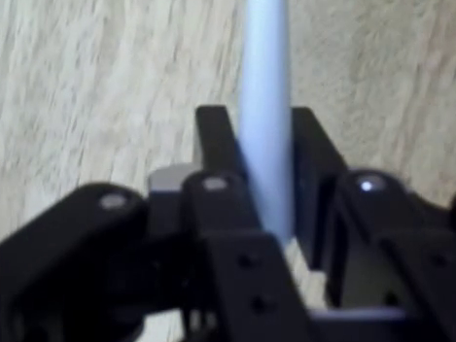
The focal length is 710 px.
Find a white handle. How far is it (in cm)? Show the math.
Location: (265, 145)
Opposite edges: (240, 111), (290, 109)
Apparent size = sqrt((290 - 240)^2 + (111 - 109)^2) = 50 px
Real size ≈ 1.1 cm
Depth = focal length * real size / apparent size = 710 * 1.1 / 50 = 15.6 cm
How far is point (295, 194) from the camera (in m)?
0.157
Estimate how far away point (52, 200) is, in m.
0.300
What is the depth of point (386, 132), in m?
0.244
